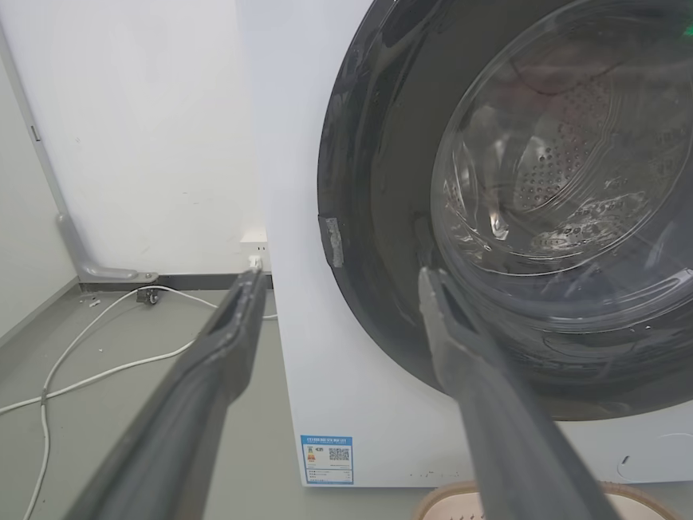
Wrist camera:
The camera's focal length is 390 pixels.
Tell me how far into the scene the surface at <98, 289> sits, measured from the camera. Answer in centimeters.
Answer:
Roughly 117.7 centimeters.
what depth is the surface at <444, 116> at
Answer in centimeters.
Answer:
Roughly 31.4 centimeters.
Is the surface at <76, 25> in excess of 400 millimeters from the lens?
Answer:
yes
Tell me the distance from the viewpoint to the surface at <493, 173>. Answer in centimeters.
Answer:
The camera is 38.8 centimeters from the surface at <493, 173>.
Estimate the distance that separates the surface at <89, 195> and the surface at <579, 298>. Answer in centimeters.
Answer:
Just about 113.2 centimeters.
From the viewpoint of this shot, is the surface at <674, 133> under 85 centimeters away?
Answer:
yes
